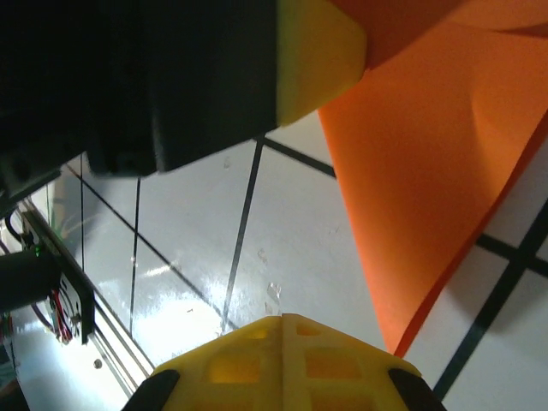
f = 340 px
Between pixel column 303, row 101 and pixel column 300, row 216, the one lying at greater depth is pixel column 300, row 216.
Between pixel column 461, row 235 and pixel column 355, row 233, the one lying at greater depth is pixel column 355, row 233.
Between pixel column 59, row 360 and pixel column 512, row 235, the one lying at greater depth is pixel column 59, row 360.
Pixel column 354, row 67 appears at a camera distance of 104 mm.
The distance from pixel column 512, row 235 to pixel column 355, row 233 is 46 mm.
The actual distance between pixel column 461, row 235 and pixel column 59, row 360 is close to 575 mm.
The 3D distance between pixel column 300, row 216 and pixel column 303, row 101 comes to 57 mm.
